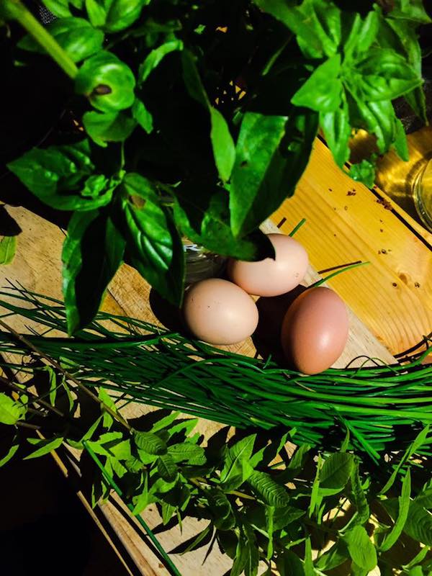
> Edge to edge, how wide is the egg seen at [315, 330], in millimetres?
44 millimetres
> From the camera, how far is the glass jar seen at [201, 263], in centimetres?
55 centimetres
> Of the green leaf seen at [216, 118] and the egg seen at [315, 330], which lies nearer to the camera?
The green leaf
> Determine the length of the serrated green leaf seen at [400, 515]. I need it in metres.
0.05 metres
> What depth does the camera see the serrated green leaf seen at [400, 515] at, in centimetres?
48 centimetres
